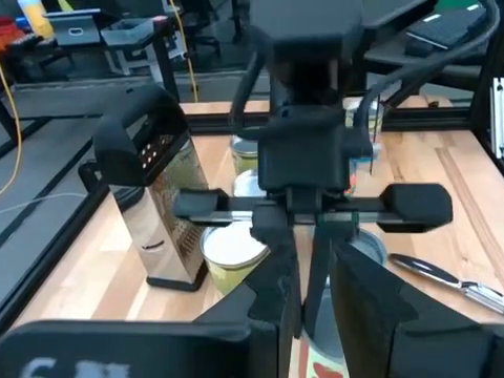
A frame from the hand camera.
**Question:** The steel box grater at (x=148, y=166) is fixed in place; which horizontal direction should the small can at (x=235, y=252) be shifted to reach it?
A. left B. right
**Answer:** A

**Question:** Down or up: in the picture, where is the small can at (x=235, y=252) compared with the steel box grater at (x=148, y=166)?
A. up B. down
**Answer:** B

